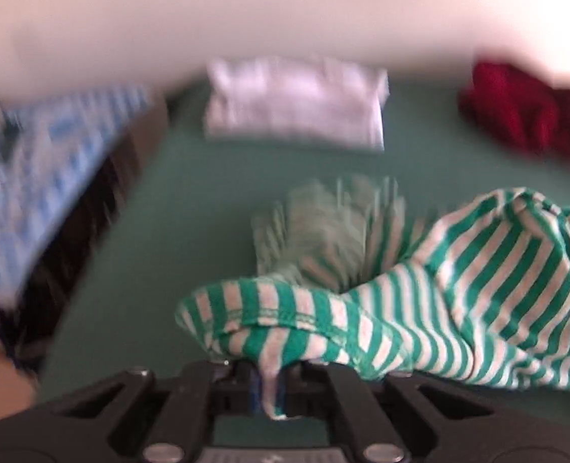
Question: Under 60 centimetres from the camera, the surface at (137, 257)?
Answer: yes

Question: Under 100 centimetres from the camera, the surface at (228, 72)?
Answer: yes

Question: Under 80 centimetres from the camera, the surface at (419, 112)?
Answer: yes

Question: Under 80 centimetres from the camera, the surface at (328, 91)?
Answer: yes

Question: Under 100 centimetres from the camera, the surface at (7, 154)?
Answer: yes

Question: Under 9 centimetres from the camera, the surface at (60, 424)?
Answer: yes

